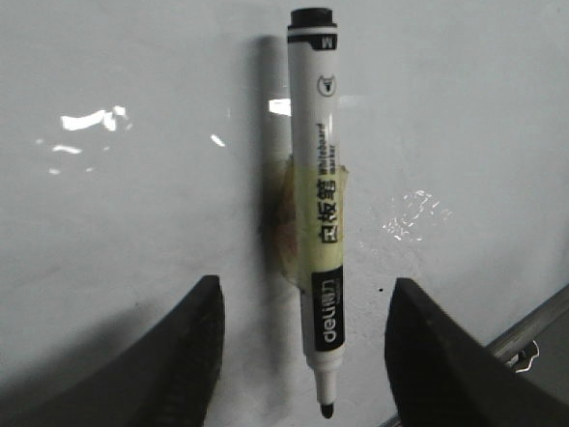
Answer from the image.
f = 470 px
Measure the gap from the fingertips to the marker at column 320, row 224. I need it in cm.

The marker at column 320, row 224 is 3.7 cm away.

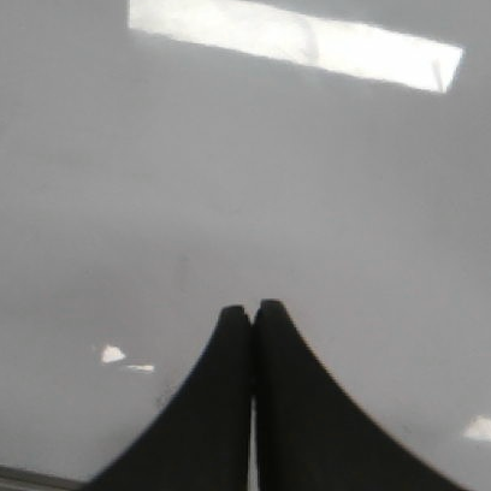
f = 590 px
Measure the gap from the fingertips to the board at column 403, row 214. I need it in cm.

The board at column 403, row 214 is 10.7 cm away.

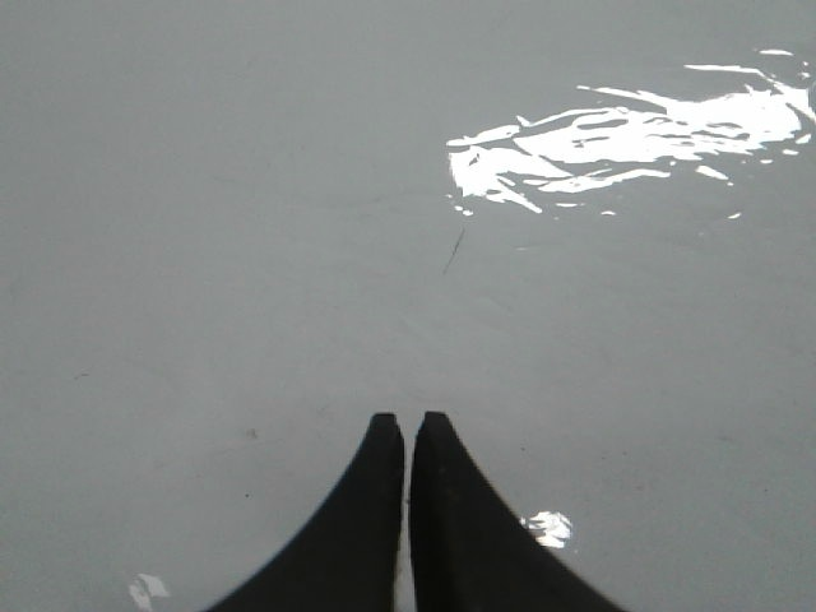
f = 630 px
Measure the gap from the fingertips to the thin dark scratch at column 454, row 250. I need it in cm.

The thin dark scratch at column 454, row 250 is 9.4 cm away.

